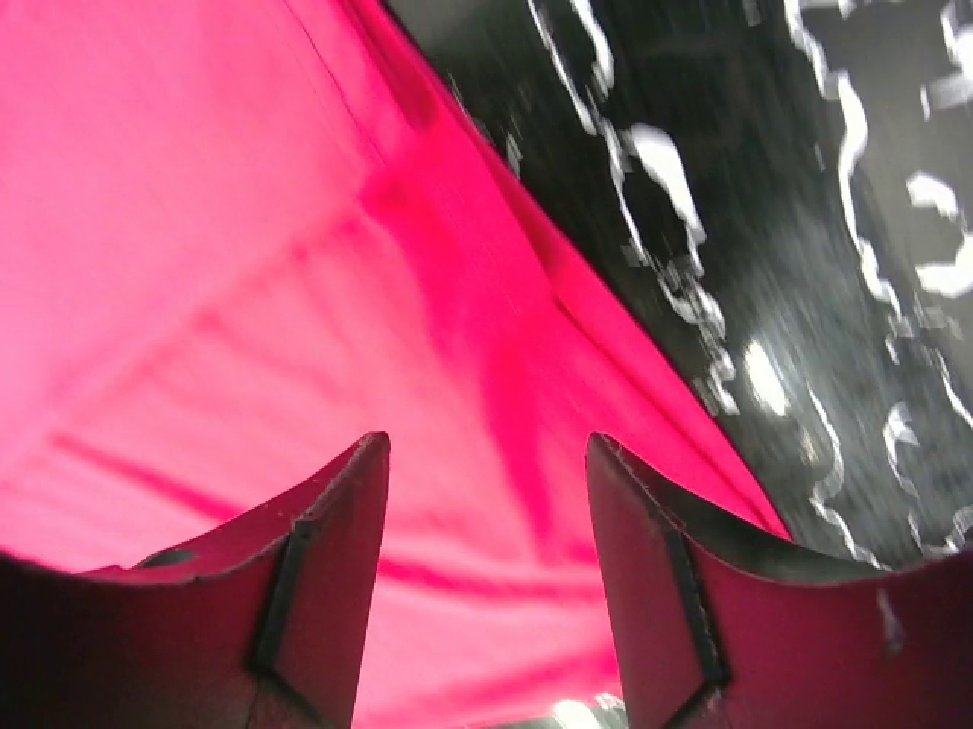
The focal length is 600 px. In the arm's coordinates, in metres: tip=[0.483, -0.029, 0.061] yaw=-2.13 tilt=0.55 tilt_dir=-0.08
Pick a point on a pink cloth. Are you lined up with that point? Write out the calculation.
Pink cloth: pixel (271, 257)
Where the gripper would land: (527, 375)
Offset right in the image ≈ -0.087 m
Offset up in the image ≈ 0.035 m
Image right, in the arm's axes = (cos(yaw), sin(yaw)) = (cos(-2.13), sin(-2.13)) = (-0.531, -0.848)
Image up, in the arm's axes = (-sin(yaw), cos(yaw)) = (0.848, -0.531)
Move = offset right · image right + offset up · image up = -0.087 · (-0.531, -0.848) + 0.035 · (0.848, -0.531) = (0.076, 0.055) m
New position = tip + move = (0.483, -0.029) + (0.076, 0.055) = (0.559, 0.026) m
Distance to move = √(0.076² + 0.055²) = 0.094 m
Lined up (within 0.02 m)? 0.094 ≥ 0.02, so no
